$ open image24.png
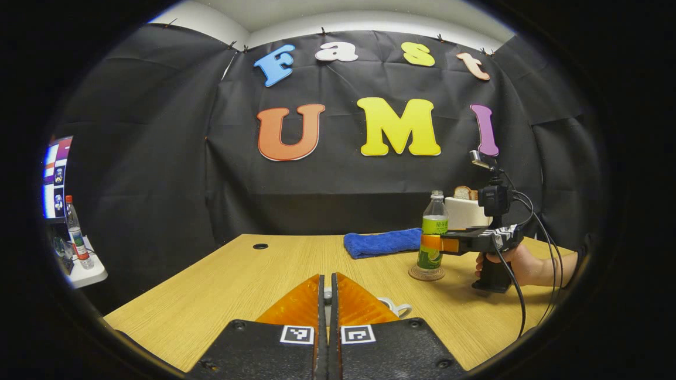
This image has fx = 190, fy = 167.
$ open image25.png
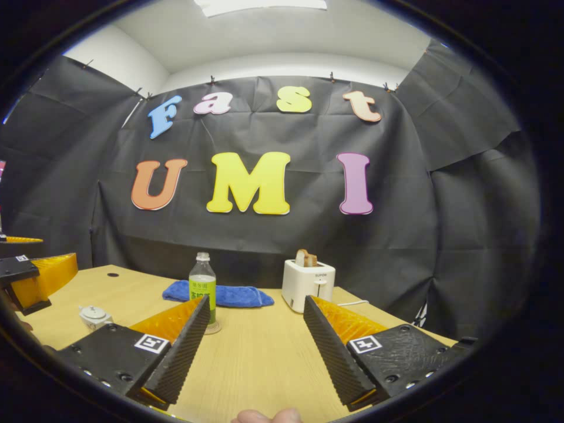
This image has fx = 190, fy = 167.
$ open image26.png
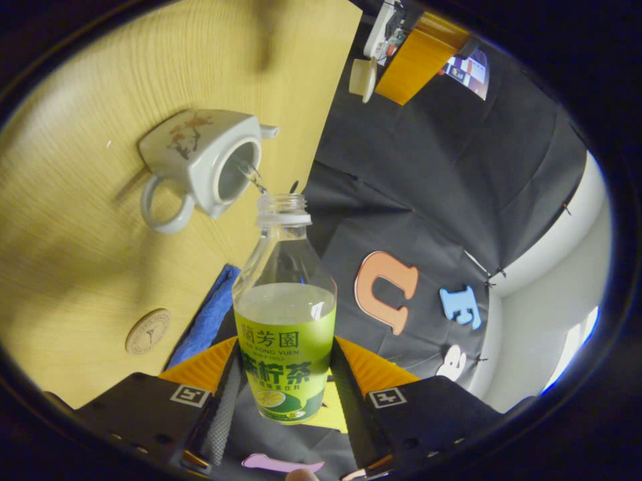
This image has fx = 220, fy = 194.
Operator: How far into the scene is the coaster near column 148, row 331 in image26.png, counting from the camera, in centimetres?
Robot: about 18.6 cm
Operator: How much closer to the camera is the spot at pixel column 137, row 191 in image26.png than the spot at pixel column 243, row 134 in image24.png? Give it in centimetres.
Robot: 63.9 cm
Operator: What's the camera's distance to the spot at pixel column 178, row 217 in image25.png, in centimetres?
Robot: about 76.1 cm
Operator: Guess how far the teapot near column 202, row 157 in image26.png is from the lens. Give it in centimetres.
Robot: about 8.5 cm
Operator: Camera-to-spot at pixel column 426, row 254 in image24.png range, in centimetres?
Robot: about 33.7 cm
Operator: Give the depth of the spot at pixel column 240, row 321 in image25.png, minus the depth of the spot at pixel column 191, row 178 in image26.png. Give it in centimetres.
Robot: 33.0 cm
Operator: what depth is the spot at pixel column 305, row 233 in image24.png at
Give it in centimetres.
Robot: about 72.3 cm
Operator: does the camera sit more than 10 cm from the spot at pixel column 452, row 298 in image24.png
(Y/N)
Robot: Y
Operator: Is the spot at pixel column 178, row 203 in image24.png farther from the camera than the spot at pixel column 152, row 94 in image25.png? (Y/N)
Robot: N
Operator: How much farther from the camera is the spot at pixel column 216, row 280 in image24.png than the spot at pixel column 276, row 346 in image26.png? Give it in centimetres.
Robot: 20.8 cm
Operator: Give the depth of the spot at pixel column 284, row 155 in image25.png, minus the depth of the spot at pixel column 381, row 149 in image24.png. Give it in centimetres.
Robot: 12.3 cm
